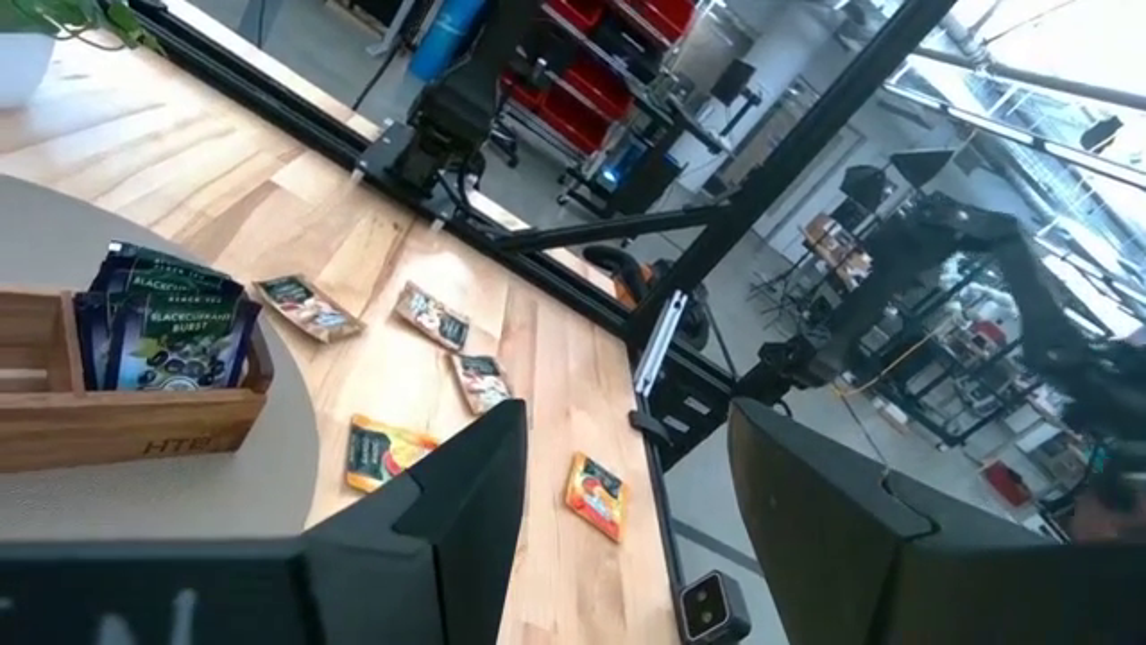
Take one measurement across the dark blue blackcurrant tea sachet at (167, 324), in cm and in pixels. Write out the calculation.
Actual size ≈ 7.4 cm
Opposite edges: (167, 255), (167, 389)
Size in the image = 389 - 255 = 134 px
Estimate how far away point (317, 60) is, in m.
3.22
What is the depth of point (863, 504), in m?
0.07
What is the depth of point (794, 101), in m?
4.57
